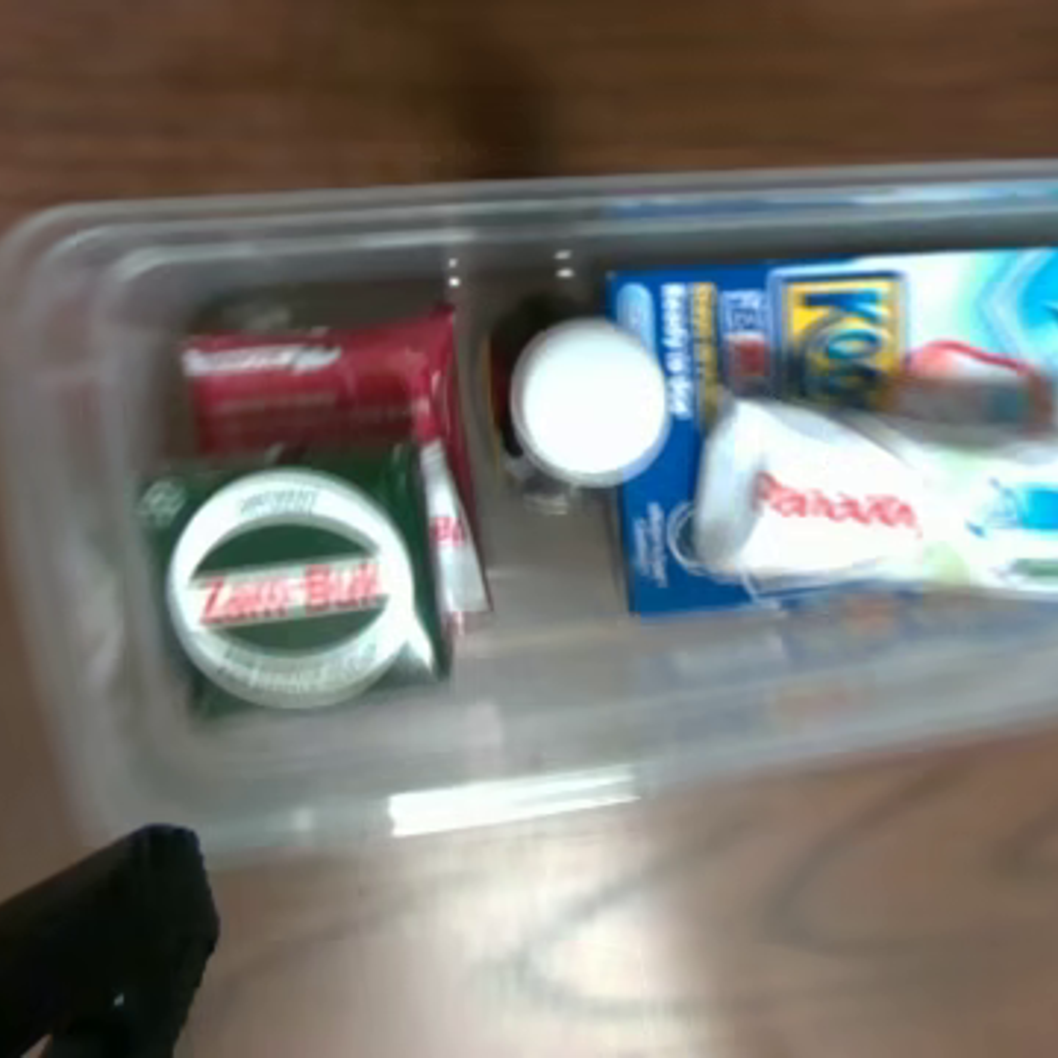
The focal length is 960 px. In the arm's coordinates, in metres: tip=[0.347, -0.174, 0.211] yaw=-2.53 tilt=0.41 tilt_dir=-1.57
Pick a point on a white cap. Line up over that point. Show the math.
White cap: pixel (586, 380)
Spot straight below the gripper: (489, 574)
Error right in the image ≈ 0.015 m
Error up in the image ≈ 0.052 m
Image right, in the arm's axes = (cos(yaw), sin(yaw)) = (cos(-2.53), sin(-2.53)) = (-0.819, -0.574)
Image up, in the arm's axes = (-sin(yaw), cos(yaw)) = (0.574, -0.819)
Move = error right · image right + error up · image up = 0.015 · (-0.819, -0.574) + 0.052 · (0.574, -0.819) = (0.018, -0.051) m
Goal = tip + move = (0.347, -0.174) + (0.018, -0.051) = (0.365, -0.225) m
Length of the move = √(0.018² + (-0.051)²) = 0.054 m
Lined up to begin with (within 0.02 m)? 0.054 ≥ 0.02, so no
